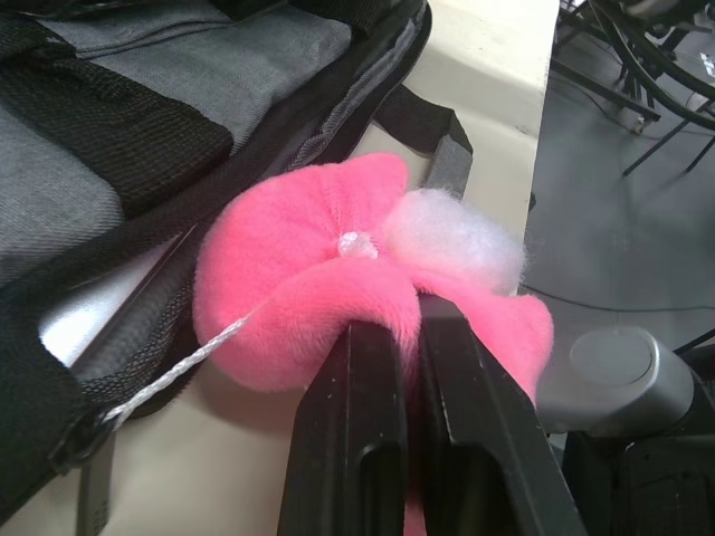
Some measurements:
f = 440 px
- the surface at [285, 202] vs the surface at [661, 346] nearer: the surface at [285, 202]
- the surface at [455, 363] vs the surface at [291, 250] nearer: the surface at [455, 363]
- the surface at [511, 267] vs the surface at [594, 441] nearer: the surface at [511, 267]
- distance camera to the surface at [316, 229]: 10.0 cm
